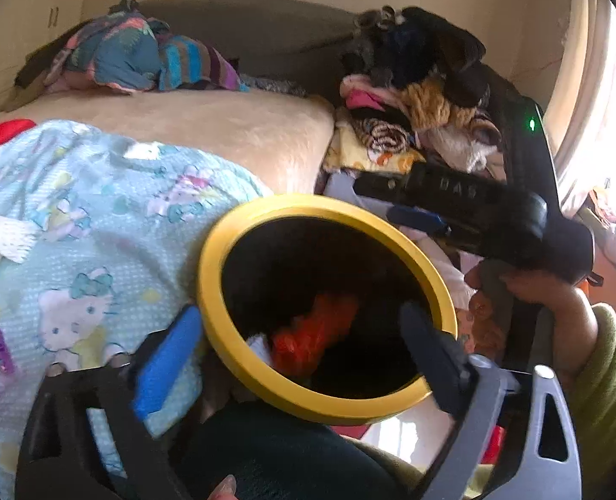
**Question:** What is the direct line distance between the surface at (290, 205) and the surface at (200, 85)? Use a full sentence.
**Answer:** The surface at (200, 85) lies at a distance from the surface at (290, 205) of about 931 mm.

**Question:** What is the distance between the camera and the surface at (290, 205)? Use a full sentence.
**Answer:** The range from the camera to the surface at (290, 205) is 317 mm.

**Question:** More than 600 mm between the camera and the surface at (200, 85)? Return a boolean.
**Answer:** True

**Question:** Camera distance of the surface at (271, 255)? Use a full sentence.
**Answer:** The range from the camera to the surface at (271, 255) is 313 mm.

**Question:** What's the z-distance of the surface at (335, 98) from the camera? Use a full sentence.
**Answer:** In this image, the depth of the surface at (335, 98) is roughly 1295 mm.

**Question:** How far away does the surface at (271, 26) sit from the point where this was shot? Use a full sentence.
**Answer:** From the viewpoint of this photo, the surface at (271, 26) is 1097 mm away.

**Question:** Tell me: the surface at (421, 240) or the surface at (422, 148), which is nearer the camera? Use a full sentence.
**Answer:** The surface at (421, 240) and the surface at (422, 148) differ in depth, and the closer of them is the surface at (421, 240).

